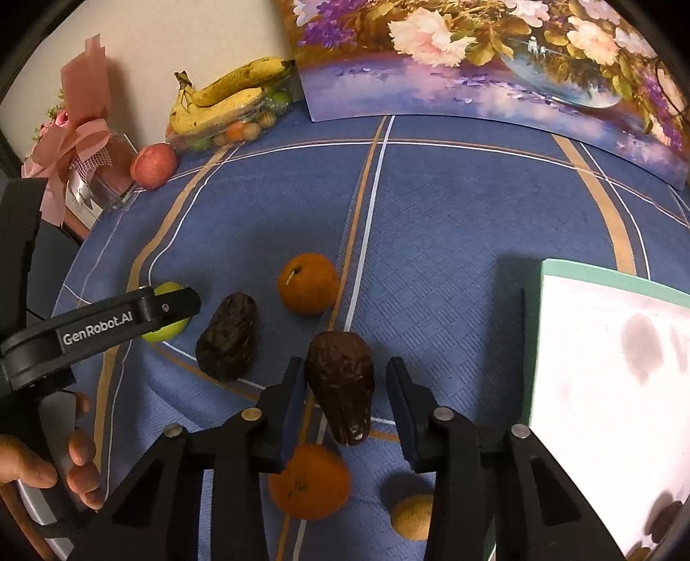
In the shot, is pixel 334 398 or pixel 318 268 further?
pixel 318 268

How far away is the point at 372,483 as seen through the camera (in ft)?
0.355

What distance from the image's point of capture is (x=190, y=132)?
269mm

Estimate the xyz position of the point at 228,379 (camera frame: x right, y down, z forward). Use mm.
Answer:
(-66, 48, 137)

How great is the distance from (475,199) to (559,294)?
0.088 metres

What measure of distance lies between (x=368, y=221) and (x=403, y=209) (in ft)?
0.084

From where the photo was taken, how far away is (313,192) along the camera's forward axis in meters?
0.204

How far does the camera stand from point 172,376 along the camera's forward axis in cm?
16.1

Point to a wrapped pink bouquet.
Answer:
(78, 143)

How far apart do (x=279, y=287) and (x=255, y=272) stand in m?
0.045

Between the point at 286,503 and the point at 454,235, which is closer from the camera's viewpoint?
the point at 286,503

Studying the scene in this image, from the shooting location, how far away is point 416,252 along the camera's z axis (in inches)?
6.19

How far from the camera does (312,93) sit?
24.3 cm

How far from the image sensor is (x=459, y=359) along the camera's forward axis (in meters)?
0.126

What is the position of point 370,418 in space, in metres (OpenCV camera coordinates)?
(0.013, 0.058, 0.116)

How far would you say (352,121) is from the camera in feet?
0.835

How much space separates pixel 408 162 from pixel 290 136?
6.13 inches

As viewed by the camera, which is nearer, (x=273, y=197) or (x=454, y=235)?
(x=454, y=235)

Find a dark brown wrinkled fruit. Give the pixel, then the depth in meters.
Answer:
(341, 384), 0.109 meters
